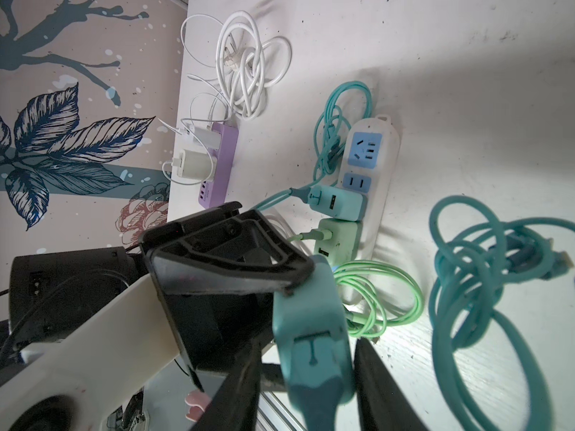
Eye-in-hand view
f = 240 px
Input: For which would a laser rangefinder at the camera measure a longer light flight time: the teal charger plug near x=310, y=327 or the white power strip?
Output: the white power strip
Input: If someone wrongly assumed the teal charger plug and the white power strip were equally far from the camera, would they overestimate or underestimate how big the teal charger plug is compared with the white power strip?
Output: overestimate
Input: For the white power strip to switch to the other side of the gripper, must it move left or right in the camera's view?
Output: left
